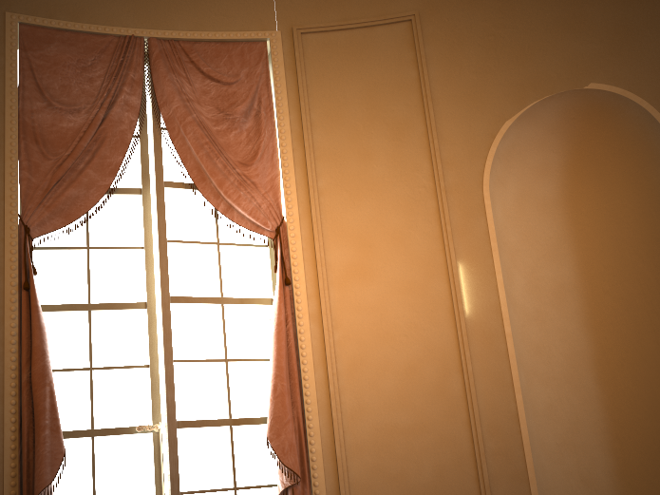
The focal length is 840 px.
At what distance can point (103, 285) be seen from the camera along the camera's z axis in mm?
4232

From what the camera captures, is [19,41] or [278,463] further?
[19,41]

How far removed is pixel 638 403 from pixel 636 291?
0.57 metres

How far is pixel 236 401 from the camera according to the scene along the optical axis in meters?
4.18

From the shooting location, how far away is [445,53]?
458cm

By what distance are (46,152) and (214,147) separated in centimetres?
84

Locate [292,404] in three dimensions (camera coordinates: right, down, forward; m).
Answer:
(-0.18, 0.75, 4.00)

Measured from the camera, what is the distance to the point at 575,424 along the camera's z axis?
168 inches

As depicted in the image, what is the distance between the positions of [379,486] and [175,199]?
1.78 m

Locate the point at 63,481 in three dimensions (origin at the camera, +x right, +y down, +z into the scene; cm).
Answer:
(-125, 109, 388)

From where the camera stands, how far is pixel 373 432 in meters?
4.03

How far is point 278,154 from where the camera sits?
4481 millimetres

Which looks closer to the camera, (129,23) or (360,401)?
(360,401)

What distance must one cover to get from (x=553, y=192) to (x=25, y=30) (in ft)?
9.52

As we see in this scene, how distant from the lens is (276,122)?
4.66m

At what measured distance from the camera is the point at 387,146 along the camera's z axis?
447 centimetres

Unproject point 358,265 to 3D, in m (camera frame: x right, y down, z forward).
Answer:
(0.14, 0.09, 4.28)

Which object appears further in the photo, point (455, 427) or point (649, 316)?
point (649, 316)

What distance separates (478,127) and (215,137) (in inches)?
54.3

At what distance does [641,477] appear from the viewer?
418 centimetres

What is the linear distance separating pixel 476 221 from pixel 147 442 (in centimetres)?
196
